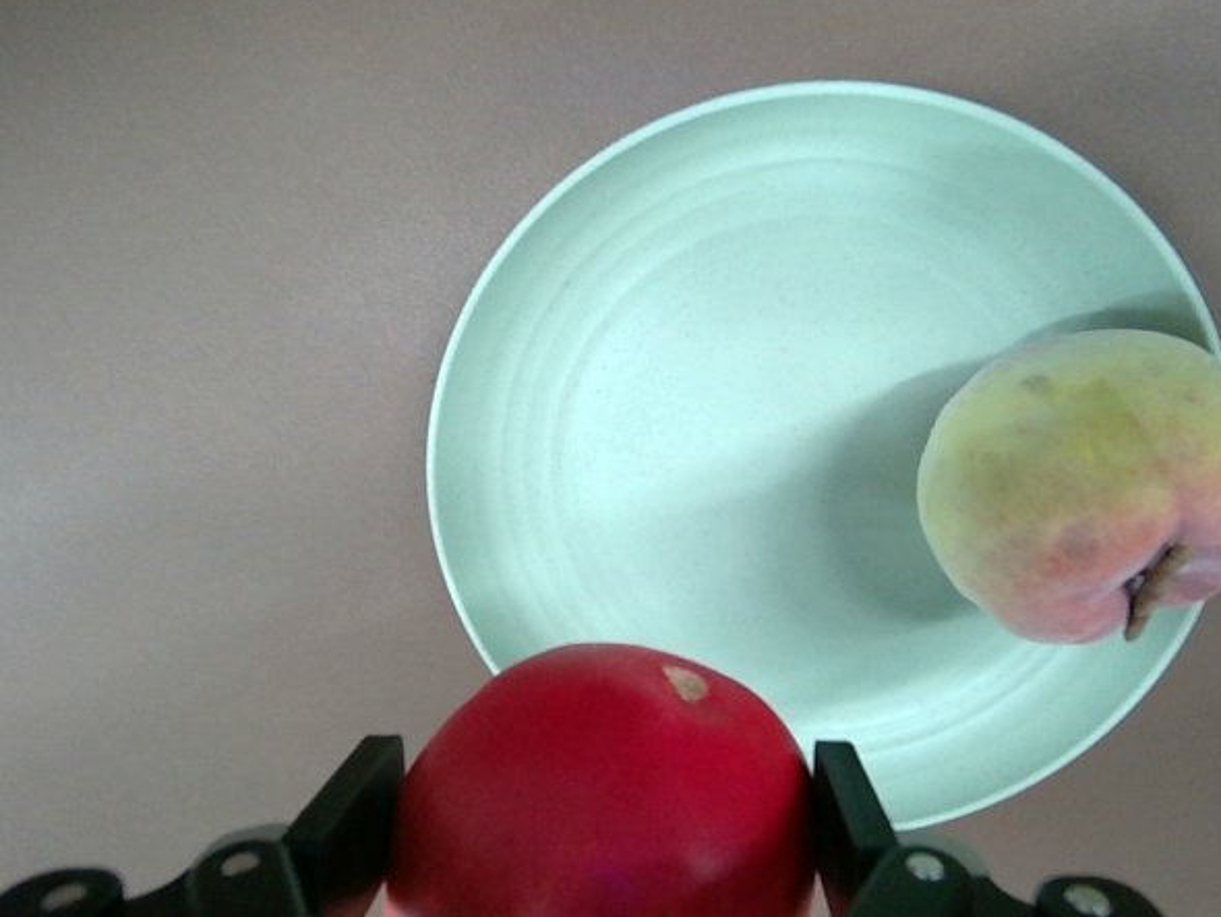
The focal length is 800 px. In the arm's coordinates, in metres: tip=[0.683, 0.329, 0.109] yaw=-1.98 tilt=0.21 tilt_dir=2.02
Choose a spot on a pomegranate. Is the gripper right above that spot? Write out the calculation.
Pomegranate: at (603, 822)
Where the gripper would land: (674, 570)
Error right in the picture ≈ 0.007 m, after correcting for the viewing angle (in raw pixels, the point is left of the landing spot)
Error up in the picture ≈ 0.019 m, after correcting for the viewing angle (in raw pixels, the point is below the landing spot)
Picture right, in the arm's axes = (cos(yaw), sin(yaw)) = (cos(-1.98), sin(-1.98)) = (-0.398, -0.917)
Picture up, in the arm's axes = (-sin(yaw), cos(yaw)) = (0.917, -0.398)
Move = error right · picture right + error up · picture up = 0.007 · (-0.398, -0.917) + 0.019 · (0.917, -0.398) = (0.015, -0.014) m
Goal = tip + move = (0.683, 0.329) + (0.015, -0.014) = (0.698, 0.315) m
Distance to move = √(0.015² + (-0.014)²) = 0.021 m
Lined up (within 0.02 m)? 0.021 ≥ 0.02, so no
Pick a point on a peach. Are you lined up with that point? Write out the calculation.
Peach: at (1108, 481)
Where the gripper would land: (674, 570)
Error right in the picture ≈ 0.102 m
Error up in the picture ≈ 0.053 m
Picture right, in the arm's axes = (cos(yaw), sin(yaw)) = (cos(-1.98), sin(-1.98)) = (-0.398, -0.917)
Picture up, in the arm's axes = (-sin(yaw), cos(yaw)) = (0.917, -0.398)
Move = error right · picture right + error up · picture up = 0.102 · (-0.398, -0.917) + 0.053 · (0.917, -0.398) = (0.008, -0.115) m
Goal = tip + move = (0.683, 0.329) + (0.008, -0.115) = (0.691, 0.214) m
Distance to move = √(0.008² + (-0.115)²) = 0.115 m
Lined up (within 0.02 m)? 0.115 ≥ 0.02, so no
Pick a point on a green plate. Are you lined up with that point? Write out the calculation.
Green plate: at (683, 388)
Where the gripper would land: (674, 570)
Error right in the picture ≈ 0.004 m
Error up in the picture ≈ 0.061 m
Picture right, in the arm's axes = (cos(yaw), sin(yaw)) = (cos(-1.98), sin(-1.98)) = (-0.398, -0.917)
Picture up, in the arm's axes = (-sin(yaw), cos(yaw)) = (0.917, -0.398)
Move = error right · picture right + error up · picture up = 0.004 · (-0.398, -0.917) + 0.061 · (0.917, -0.398) = (0.054, -0.028) m
Goal = tip + move = (0.683, 0.329) + (0.054, -0.028) = (0.737, 0.301) m
Distance to move = √(0.054² + (-0.028)²) = 0.061 m
Lined up (within 0.02 m)? 0.061 ≥ 0.02, so no
